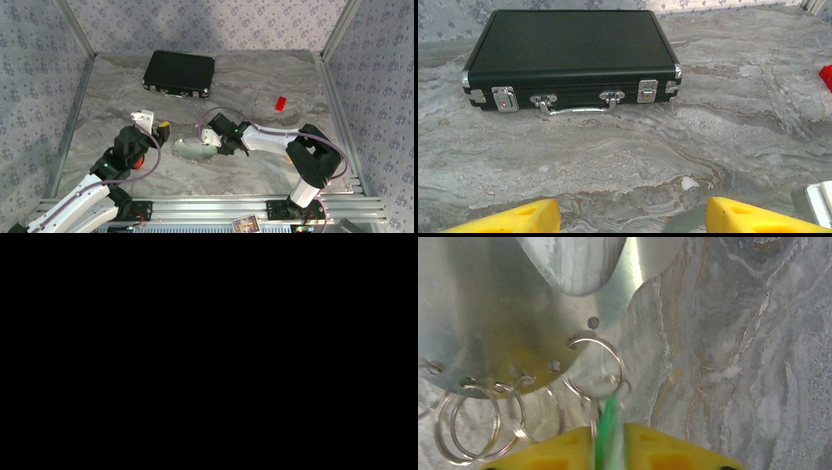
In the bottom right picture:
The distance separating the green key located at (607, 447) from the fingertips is 0.014 meters.
